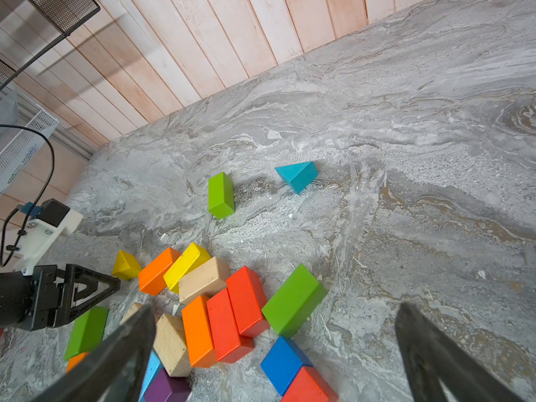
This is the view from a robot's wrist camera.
Q: what sideways move puts the gripper in line with the big yellow block @ (194, 256)?
A: Left by 11.4 centimeters
Q: How far should I advance the hand so its fingertips are level with the orange block @ (194, 314)?
A: 12.5 centimeters
Q: Looking at this photo, what's the depth of the big yellow block @ (194, 256)?
A: 33.3 centimeters
Q: What depth does the camera see the green block @ (287, 309) at?
A: 24.0 centimeters
Q: Where is the green block @ (287, 309) left-right relative to the gripper fingers, and how far?
A: Right by 0.9 centimeters
Q: In image terms, is the orange block @ (194, 314) left of the end effector? (yes/no)
A: Yes
